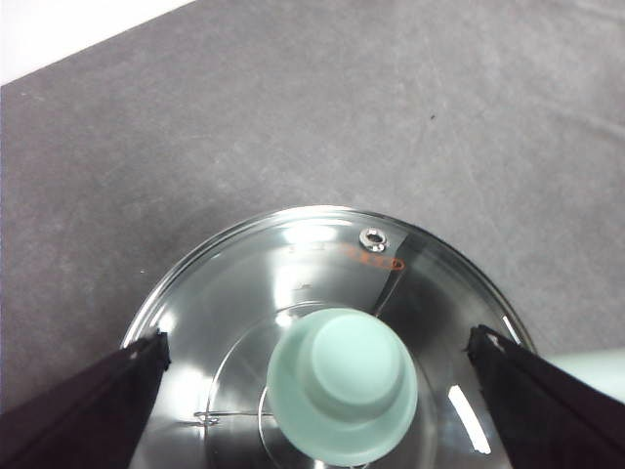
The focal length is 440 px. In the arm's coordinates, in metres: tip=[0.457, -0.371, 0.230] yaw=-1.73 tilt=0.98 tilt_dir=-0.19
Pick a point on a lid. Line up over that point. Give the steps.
Lid: pixel (289, 264)
Going straight down, the gripper lands at: (322, 350)
Error right in the picture: about -0.013 m
Error up in the picture: about 0.063 m
Picture right, in the arm's axes = (cos(yaw), sin(yaw)) = (cos(-1.73), sin(-1.73)) = (-0.159, -0.987)
Picture up, in the arm's axes = (-sin(yaw), cos(yaw)) = (0.987, -0.159)
Move = error right * picture right + error up * picture up = -0.013 * (-0.159, -0.987) + 0.063 * (0.987, -0.159) = (0.064, 0.003) m
New position = tip + move = (0.457, -0.371) + (0.064, 0.003) = (0.521, -0.368) m
Length of the move = sqrt(0.064^2 + 0.003^2) = 0.064 m
Lined up already (within 0.02 m)? 0.064 >= 0.02, so no
